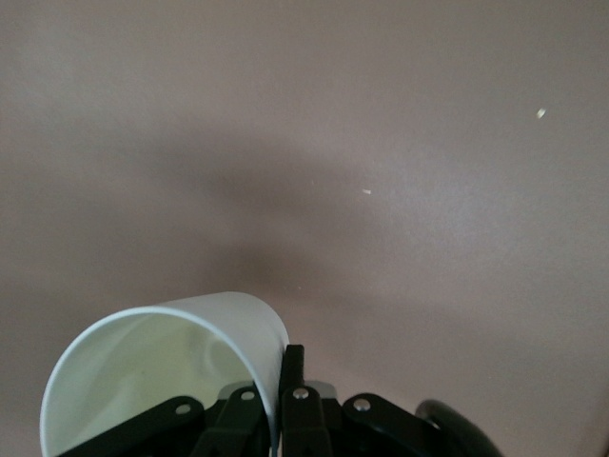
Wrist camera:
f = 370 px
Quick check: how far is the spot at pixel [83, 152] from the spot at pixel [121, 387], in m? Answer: 0.195 m.
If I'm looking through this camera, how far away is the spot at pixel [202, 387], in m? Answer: 0.203 m.
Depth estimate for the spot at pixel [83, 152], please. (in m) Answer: 0.277 m.
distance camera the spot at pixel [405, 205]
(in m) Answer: 0.260 m.
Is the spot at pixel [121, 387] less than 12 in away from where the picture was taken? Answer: Yes.
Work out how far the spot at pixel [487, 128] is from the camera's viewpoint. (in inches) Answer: 9.8 in.
